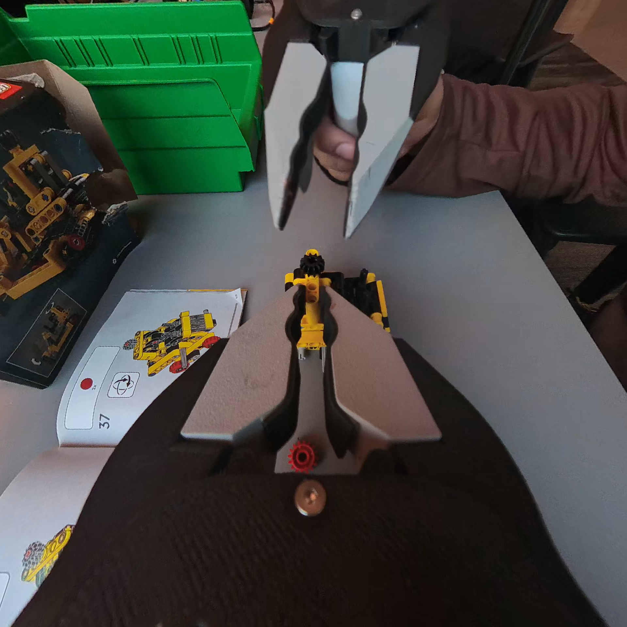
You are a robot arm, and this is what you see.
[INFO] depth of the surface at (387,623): 0.037 m
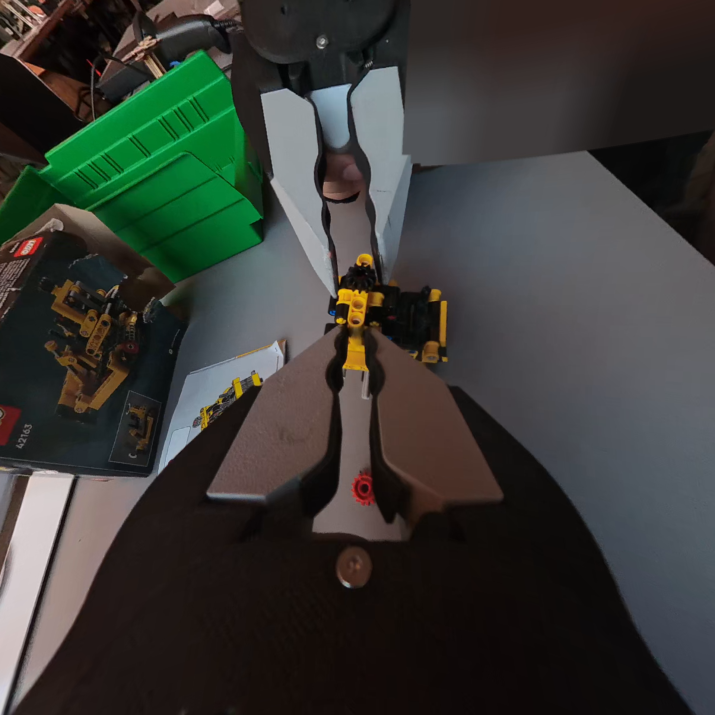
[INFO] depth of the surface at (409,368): 0.103 m
